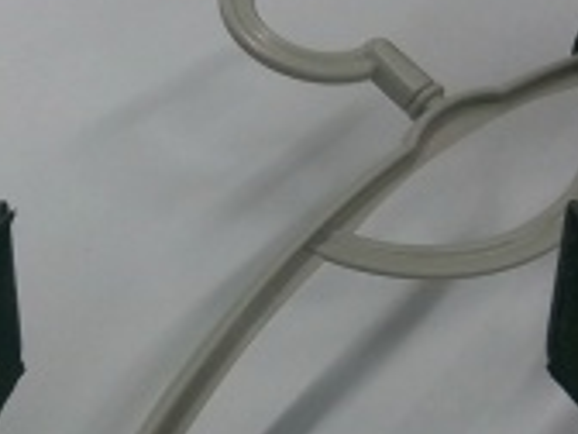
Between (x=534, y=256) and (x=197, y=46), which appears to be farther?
(x=197, y=46)

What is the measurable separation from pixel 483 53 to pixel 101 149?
0.194 metres

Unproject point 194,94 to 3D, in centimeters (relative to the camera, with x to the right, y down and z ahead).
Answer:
(-4.2, -5.4, 32.6)

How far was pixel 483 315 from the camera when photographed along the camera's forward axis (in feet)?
0.835

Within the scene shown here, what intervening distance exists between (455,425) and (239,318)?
0.072 meters

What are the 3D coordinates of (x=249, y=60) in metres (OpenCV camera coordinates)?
(-0.019, -0.074, 0.349)

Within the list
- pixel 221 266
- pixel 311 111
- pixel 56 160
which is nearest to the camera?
pixel 221 266

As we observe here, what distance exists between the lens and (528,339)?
249 millimetres

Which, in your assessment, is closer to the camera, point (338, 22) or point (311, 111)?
point (311, 111)

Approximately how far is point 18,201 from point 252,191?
0.088m

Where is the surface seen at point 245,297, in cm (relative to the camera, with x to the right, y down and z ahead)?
(-1.5, 2.6, 24.5)

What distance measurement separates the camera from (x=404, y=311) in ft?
0.825

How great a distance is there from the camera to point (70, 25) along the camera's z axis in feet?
1.175

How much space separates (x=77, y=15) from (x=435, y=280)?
0.736 feet

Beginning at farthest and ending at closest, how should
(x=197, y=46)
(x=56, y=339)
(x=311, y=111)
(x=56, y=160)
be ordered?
(x=197, y=46) → (x=311, y=111) → (x=56, y=160) → (x=56, y=339)

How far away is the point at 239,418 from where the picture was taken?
217 mm

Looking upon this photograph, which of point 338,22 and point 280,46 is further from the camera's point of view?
point 338,22

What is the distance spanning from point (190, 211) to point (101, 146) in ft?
0.171

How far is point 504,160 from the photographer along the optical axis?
0.314 metres

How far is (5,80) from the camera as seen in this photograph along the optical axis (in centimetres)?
32.1

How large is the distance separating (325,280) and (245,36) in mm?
86

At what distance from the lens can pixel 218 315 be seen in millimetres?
243

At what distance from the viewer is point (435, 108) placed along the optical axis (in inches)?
9.23
